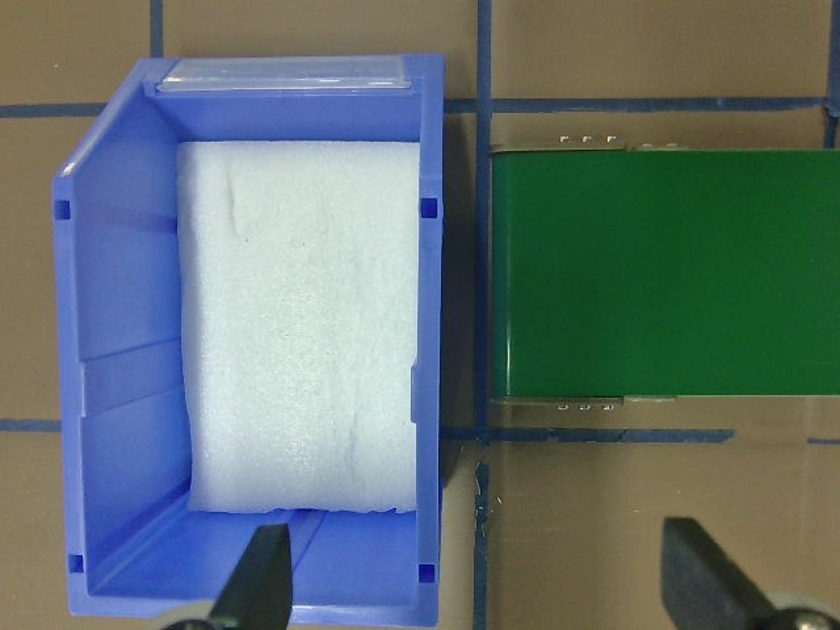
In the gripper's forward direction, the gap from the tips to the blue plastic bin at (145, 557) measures 7.8 inches.
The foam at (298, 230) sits 11.8 inches from the gripper's fingertips.
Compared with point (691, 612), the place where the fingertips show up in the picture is higher.
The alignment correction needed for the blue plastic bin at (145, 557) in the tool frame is 7.3 inches to the left and 4.4 inches down.
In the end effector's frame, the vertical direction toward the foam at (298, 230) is up.
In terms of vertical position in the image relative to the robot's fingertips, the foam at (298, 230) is further up.
